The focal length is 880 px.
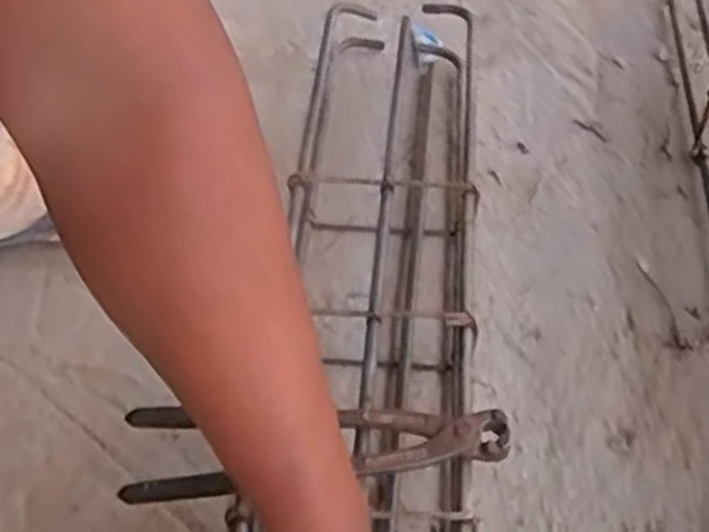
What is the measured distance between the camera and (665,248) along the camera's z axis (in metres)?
0.72

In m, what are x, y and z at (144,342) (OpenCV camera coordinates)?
(-0.084, 0.030, 0.359)

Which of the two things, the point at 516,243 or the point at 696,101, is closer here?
the point at 516,243

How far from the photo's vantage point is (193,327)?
0.33 m

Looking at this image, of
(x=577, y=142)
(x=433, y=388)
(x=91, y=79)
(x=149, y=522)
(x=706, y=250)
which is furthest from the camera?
(x=577, y=142)

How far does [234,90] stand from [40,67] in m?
0.07

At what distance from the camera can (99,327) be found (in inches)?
26.43

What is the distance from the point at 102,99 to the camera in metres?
0.30

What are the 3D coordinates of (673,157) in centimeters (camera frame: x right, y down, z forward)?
(29.0, -9.9, 78.1)

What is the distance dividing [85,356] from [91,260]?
326mm

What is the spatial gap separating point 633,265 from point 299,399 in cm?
42.9

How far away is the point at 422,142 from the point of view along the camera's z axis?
78.9 centimetres

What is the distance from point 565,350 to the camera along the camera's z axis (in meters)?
0.65

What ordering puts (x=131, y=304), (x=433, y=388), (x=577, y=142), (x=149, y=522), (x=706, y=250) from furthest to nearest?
(x=577, y=142) > (x=706, y=250) > (x=433, y=388) > (x=149, y=522) > (x=131, y=304)

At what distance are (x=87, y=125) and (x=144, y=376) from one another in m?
0.36

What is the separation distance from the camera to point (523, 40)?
0.91 metres

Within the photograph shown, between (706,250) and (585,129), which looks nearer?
(706,250)

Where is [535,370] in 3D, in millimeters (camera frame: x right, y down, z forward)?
(134, 77, 648)

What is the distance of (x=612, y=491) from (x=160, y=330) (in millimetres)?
366

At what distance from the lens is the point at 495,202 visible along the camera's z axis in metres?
0.74

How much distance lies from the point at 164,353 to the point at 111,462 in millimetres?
280

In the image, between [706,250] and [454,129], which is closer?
[706,250]

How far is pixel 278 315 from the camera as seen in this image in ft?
1.14
